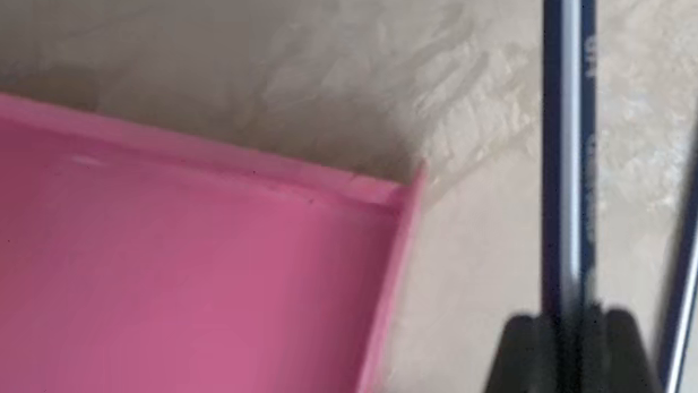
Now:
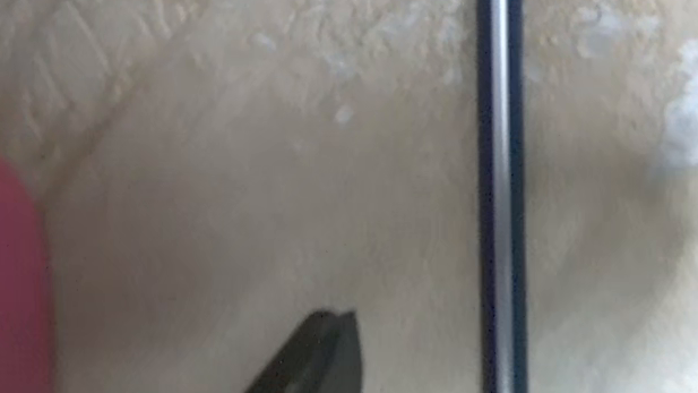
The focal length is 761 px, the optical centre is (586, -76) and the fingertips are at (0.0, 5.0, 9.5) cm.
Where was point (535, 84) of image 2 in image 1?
out of view
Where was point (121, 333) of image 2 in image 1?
[434, 297]
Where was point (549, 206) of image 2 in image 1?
out of view
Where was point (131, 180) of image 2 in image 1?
[473, 210]
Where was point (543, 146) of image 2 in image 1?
out of view
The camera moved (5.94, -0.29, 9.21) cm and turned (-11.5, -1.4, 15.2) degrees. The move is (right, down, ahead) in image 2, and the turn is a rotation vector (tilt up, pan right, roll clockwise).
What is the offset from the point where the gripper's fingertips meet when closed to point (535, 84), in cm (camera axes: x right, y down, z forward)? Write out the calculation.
Same point in image 1: out of view, so can't triangulate
Depth ≈ 11.8 cm
Right of the camera ≈ -0.8 cm
Down from the camera ≈ 2.3 cm
Offset = (right, down, depth) − fingertips = (-0.8, 2.3, 11.8) − (0.0, 5.0, 9.5) = (-0.8, -2.7, 2.3) cm
Between the fingers? no
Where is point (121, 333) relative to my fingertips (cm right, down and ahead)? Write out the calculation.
Same point in image 1: (434, 297)
Lens distortion: small
With the camera's turn undone = (434, 297) rotated by (11.5, 1.4, -15.2) degrees = (540, 145)
Parallax in x = 540 − 121 = 419 px
Pixels from centre = 540 − 586 = -46 px
Depth = (focal length × move right − pixels from centre × move ahead) / parallax = (761 × 5.94 − (-46) × 9.21) / 419 = (4520.34 − (-423.66)) / 419 = 4944 / 419 = 11.8 cm
Right of the camera ≈ -7.2 cm
Down from the camera ≈ 5.9 cm
Offset = (right, down, depth) − fingertips = (-7.2, 5.9, 11.8) − (0.0, 5.0, 9.5) = (-7.2, 0.9, 2.3) cm
Between the fingers? no
